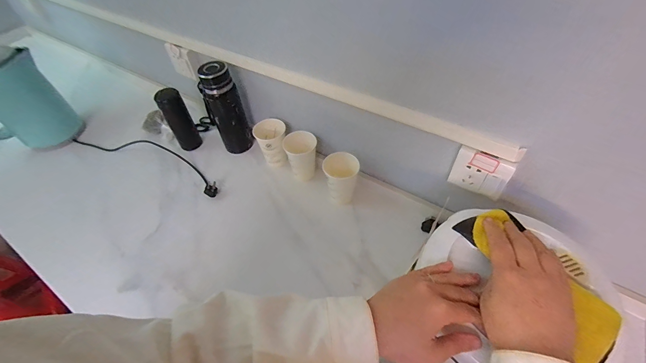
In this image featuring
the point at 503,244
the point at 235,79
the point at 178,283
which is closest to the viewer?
the point at 503,244

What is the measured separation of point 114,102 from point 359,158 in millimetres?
1074

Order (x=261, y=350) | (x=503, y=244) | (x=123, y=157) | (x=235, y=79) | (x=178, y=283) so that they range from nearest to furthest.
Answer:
(x=261, y=350) → (x=503, y=244) → (x=178, y=283) → (x=235, y=79) → (x=123, y=157)

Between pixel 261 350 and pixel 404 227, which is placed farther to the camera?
pixel 404 227

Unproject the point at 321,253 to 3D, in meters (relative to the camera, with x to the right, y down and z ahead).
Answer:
(-0.003, 0.159, 0.665)

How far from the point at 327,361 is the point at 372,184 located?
18.38 inches

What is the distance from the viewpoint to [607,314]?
32.1 centimetres

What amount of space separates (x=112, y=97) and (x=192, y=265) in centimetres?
92.8

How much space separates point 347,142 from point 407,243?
0.870 ft

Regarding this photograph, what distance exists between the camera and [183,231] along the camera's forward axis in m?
0.711

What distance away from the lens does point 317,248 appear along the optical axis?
67.4 centimetres

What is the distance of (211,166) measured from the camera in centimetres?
87.9

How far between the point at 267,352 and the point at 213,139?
756 millimetres

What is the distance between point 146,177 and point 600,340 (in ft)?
3.330

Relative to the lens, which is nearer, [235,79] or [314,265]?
[314,265]

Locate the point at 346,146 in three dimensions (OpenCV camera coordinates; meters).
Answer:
(0.056, -0.085, 0.722)

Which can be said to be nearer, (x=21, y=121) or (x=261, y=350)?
(x=261, y=350)

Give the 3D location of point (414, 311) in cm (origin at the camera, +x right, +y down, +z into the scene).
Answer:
(9.6, 13.6, 31.7)

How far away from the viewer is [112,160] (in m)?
0.882

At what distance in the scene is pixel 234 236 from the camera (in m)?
0.706

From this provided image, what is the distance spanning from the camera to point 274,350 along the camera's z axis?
0.301 m

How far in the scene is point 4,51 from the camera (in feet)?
2.321

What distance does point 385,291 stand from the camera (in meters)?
0.349
